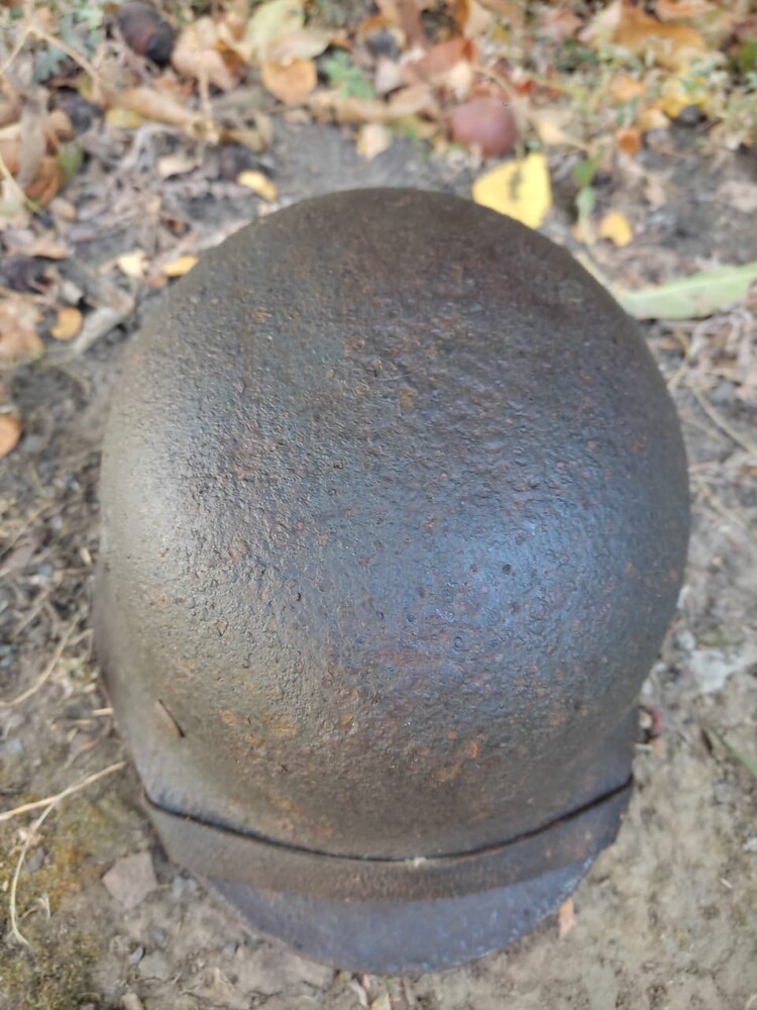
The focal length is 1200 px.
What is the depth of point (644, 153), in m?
0.724
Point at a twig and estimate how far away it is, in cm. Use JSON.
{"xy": [32, 833], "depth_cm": 52.5}
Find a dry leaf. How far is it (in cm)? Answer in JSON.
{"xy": [158, 108], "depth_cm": 68.3}
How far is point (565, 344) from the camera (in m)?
0.431
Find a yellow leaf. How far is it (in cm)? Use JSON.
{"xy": [517, 190], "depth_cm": 68.5}
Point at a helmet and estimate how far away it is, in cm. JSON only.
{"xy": [386, 571], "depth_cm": 40.4}
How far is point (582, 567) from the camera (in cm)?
41.8
